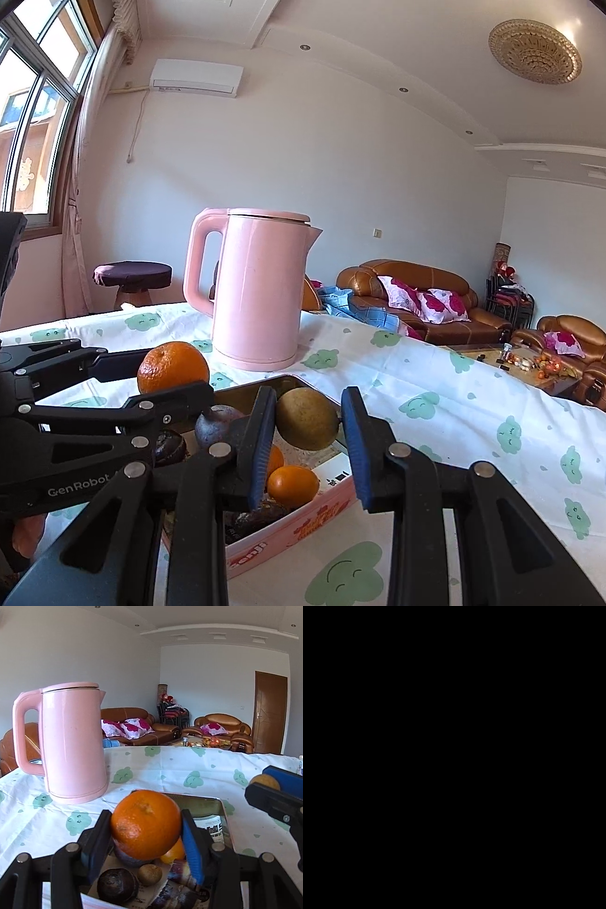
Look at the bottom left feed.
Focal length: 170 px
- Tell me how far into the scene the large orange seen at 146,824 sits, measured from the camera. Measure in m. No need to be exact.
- 0.09 metres
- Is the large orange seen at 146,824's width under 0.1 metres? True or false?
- true
